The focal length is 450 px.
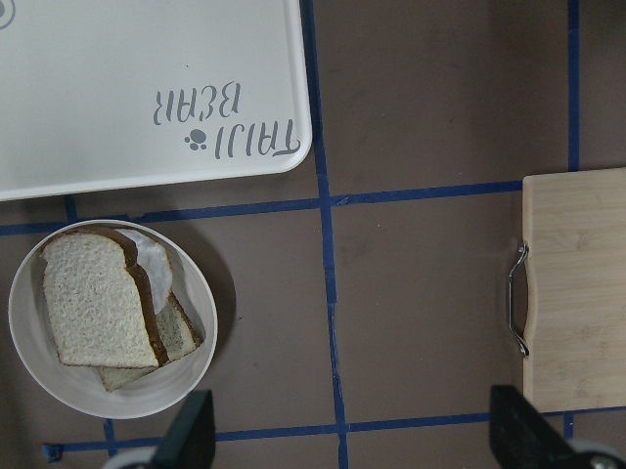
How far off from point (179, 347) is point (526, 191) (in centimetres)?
36.3

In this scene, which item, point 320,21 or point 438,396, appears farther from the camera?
point 438,396

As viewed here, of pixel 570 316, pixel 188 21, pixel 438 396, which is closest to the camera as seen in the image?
pixel 188 21

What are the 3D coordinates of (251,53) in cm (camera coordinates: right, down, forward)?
(-6.0, -16.1, 40.8)

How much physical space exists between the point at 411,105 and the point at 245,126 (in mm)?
155

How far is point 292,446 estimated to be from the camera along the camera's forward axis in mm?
478

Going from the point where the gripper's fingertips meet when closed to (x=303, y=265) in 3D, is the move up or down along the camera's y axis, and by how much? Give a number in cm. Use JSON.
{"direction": "up", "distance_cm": 2.7}

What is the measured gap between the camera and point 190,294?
44.9cm

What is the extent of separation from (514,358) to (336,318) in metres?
0.186

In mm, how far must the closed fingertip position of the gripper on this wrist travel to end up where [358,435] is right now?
353

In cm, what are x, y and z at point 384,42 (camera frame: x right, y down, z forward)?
(6.0, -17.1, 40.8)

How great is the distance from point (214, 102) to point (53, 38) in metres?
0.155

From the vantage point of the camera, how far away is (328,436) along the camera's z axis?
47.6 cm

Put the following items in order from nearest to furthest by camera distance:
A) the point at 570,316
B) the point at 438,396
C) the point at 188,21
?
the point at 188,21
the point at 570,316
the point at 438,396

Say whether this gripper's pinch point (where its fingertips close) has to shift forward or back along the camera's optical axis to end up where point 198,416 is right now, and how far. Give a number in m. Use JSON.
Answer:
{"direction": "back", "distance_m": 0.032}

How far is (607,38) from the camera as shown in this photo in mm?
407

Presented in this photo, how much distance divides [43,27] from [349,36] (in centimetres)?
27.6

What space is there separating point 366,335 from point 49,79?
0.386 metres

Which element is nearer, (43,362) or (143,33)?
(143,33)

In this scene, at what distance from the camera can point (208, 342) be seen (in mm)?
441

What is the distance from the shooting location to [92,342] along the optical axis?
0.422 metres

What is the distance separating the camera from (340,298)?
450 millimetres

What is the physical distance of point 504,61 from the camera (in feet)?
1.348

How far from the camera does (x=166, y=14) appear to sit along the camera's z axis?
403 millimetres

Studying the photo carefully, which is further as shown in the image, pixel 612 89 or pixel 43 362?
pixel 43 362

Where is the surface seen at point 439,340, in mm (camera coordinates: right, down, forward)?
(122, 110, 457)

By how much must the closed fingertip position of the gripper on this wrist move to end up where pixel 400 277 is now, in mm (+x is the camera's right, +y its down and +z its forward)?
(70, -15, 286)
